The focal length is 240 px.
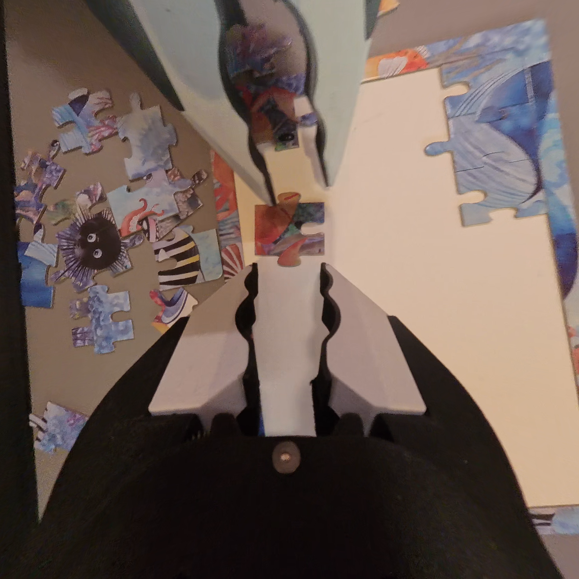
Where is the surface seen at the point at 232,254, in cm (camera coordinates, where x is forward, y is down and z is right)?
(16.6, -2.4, -3.9)

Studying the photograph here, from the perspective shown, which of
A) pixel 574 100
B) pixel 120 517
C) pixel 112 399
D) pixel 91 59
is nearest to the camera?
pixel 120 517

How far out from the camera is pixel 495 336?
148 mm

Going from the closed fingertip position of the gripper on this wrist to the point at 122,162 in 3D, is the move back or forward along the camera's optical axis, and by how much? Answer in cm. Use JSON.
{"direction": "forward", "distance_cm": 2.5}

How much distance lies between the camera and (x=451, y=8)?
15.4 cm

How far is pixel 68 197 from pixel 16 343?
0.368 ft

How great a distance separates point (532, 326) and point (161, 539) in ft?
0.650

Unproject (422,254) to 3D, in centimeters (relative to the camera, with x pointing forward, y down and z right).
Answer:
(15.3, -2.2, 8.4)

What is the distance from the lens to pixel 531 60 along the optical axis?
148mm

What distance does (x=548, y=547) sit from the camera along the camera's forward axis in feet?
0.464

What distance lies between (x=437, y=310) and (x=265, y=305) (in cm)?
10.9

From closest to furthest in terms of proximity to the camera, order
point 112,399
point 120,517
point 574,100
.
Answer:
point 120,517
point 112,399
point 574,100

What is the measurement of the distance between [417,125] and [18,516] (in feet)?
1.232

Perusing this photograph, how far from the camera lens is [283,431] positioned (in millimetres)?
160

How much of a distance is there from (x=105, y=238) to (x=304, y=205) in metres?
0.146

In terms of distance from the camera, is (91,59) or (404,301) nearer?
(404,301)

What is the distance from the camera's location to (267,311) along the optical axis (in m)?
0.163

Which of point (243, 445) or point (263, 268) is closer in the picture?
point (243, 445)

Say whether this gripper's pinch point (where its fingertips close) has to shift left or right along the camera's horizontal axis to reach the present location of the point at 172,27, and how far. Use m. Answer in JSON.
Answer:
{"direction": "left", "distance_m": 0.038}

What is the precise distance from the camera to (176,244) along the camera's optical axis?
0.170 m

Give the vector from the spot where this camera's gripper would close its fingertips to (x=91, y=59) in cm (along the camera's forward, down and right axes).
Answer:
(2.7, -15.5, -14.7)

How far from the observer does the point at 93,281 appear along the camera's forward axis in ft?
0.576

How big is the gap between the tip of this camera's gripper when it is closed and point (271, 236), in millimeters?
27

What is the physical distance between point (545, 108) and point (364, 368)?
202 millimetres

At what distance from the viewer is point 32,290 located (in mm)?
181

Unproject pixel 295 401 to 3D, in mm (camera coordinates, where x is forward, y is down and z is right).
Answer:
(159, 74, 4)

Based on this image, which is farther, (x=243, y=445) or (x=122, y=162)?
(x=122, y=162)
